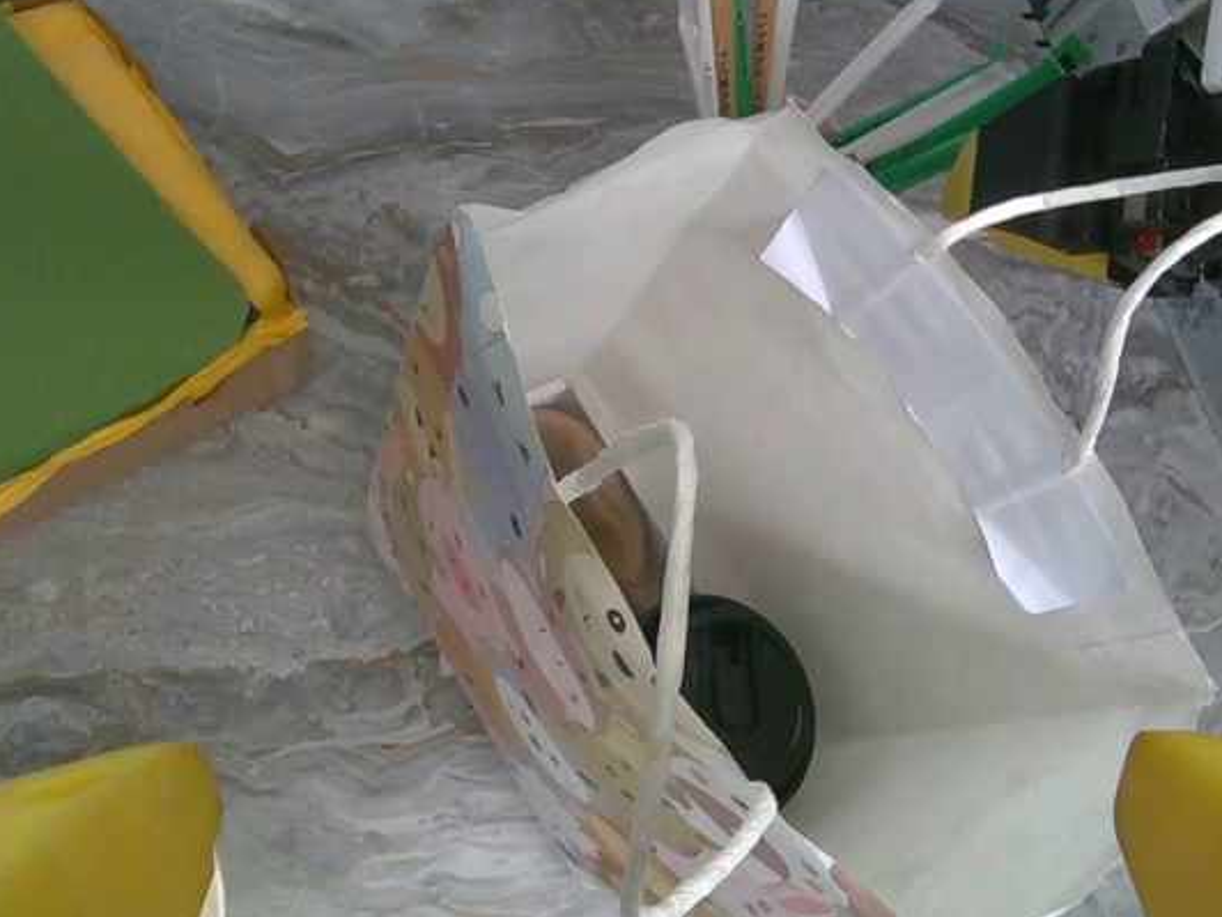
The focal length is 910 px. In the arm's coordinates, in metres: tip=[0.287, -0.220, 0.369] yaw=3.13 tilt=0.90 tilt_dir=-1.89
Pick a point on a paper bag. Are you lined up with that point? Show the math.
Paper bag: at (894, 587)
Where the gripper would land, going straight down: (380, 813)
Offset right in the picture ≈ 0.161 m
Offset up in the picture ≈ 0.078 m
Picture right, in the arm's axes = (cos(yaw), sin(yaw)) = (cos(3.13), sin(3.13)) = (-1.000, 0.012)
Picture up, in the arm's axes = (-sin(yaw), cos(yaw)) = (-0.012, -1.000)
Move = offset right × picture right + offset up × picture up = 0.161 × (-1.000, 0.012) + 0.078 × (-0.012, -1.000) = (-0.162, -0.076) m
Target = tip + move = (0.287, -0.220) + (-0.162, -0.076) = (0.125, -0.296) m
Length of the move = √((-0.162)² + (-0.076)²) = 0.179 m
Lined up (within 0.02 m)? 0.179 ≥ 0.02, so no
